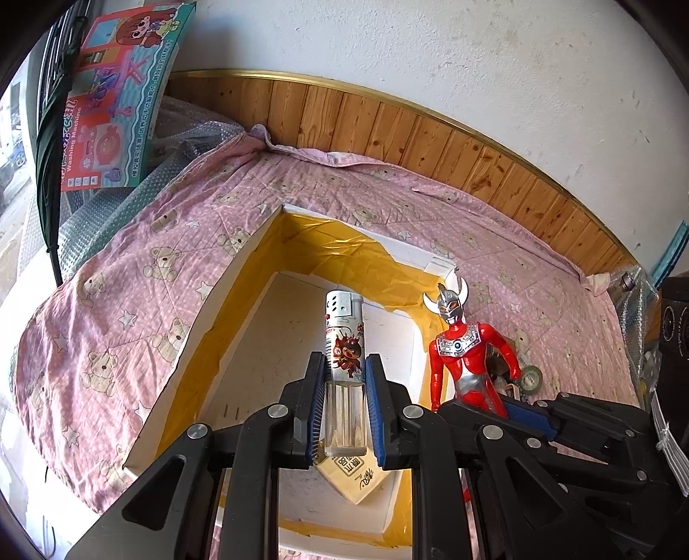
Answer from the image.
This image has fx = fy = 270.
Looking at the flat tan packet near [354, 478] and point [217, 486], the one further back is the flat tan packet near [354, 478].
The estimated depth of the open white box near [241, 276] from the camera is 0.255 metres.
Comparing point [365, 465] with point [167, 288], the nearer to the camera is point [365, 465].
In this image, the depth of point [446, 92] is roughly 0.457 metres.
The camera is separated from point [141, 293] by 0.294 metres.
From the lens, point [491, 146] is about 0.520 metres away.
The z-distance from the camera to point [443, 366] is 0.121 metres.
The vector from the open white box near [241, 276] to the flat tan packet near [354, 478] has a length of 0.232 metres.
